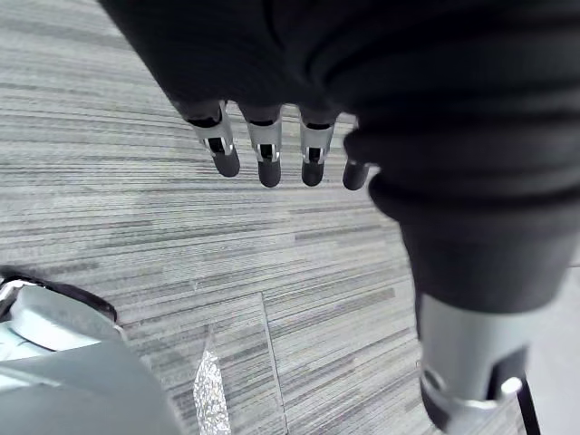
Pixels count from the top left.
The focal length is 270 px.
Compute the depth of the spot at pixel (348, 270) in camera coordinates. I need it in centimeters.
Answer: Close to 75.8 centimeters.
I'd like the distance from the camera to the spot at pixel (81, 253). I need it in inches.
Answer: Close to 18.5 inches.
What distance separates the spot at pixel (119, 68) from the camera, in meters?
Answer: It's about 0.559 meters away.
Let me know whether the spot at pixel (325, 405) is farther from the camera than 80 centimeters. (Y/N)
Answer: N
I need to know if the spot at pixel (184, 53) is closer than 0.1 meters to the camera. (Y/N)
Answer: Y
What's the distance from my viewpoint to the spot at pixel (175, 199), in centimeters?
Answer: Roughly 57.0 centimeters.
